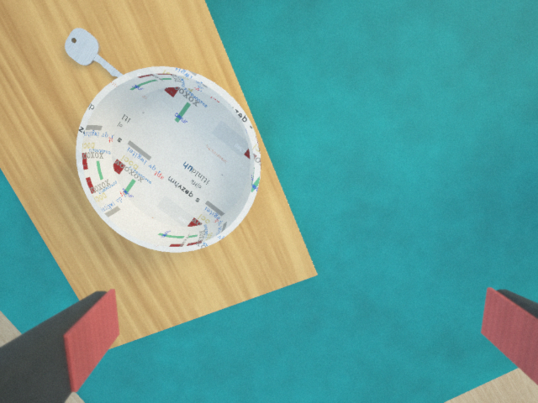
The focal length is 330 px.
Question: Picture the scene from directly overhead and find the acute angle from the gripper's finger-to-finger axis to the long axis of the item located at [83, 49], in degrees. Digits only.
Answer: 39

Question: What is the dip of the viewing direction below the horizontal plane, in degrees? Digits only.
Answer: 76

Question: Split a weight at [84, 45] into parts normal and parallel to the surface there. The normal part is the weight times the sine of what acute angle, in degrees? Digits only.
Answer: 90

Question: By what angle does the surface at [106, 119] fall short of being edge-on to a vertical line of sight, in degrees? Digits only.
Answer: 13

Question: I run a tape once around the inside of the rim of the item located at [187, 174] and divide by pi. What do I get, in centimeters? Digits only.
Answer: 12.9

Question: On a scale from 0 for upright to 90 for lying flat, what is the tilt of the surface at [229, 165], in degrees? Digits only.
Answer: 90

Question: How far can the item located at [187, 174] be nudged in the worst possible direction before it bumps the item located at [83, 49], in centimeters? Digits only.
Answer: 1.3

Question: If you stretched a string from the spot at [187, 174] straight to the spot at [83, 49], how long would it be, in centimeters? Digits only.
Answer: 12.6

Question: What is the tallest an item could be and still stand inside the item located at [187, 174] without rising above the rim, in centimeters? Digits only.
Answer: 3.2

